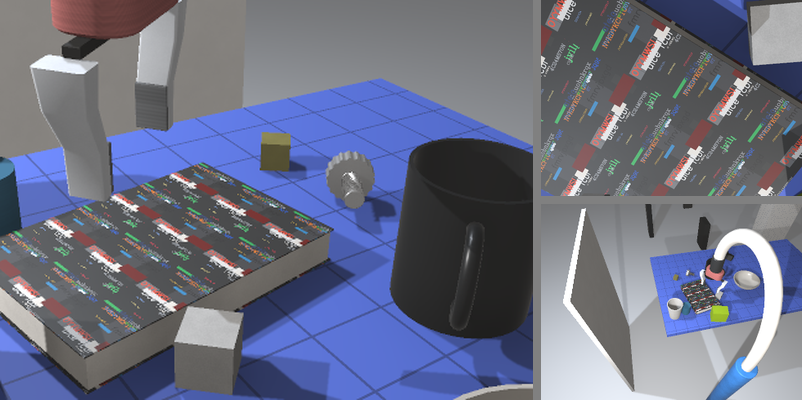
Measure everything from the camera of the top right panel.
- lens-to-point 723,144 distance: 22.3 centimetres
- greater camera distance (the block at 779,30, the book at 632,108): The book
- measured depth of point 625,52: 21.2 centimetres
- deeper object, point 765,63 vs point 645,141: Point 645,141
- distance camera to point 677,15: 22.7 centimetres
- point 770,168 distance to camera: 22.5 centimetres
- point 719,71 depth estimate: 20.9 centimetres
